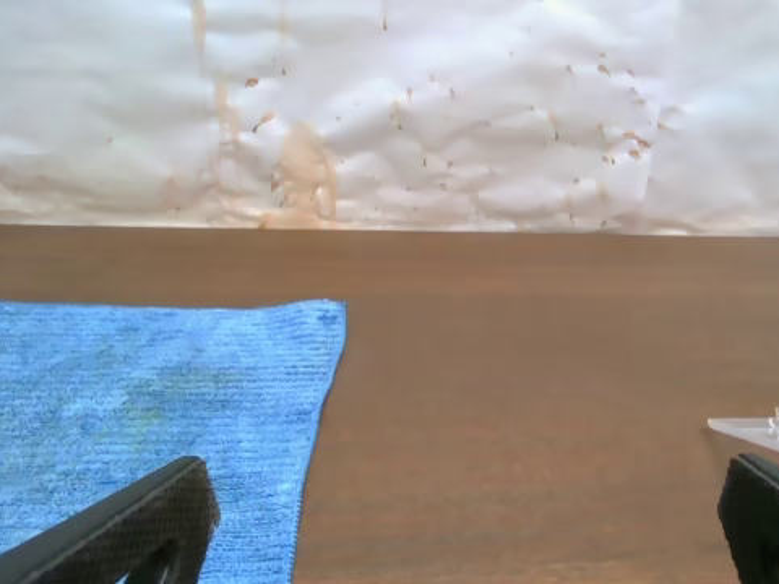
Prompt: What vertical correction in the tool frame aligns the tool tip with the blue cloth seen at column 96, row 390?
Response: 0.144 meters down.

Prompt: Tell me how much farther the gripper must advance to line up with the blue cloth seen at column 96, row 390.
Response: Approximately 0.202 meters.

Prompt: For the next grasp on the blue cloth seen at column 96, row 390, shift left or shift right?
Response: Left.

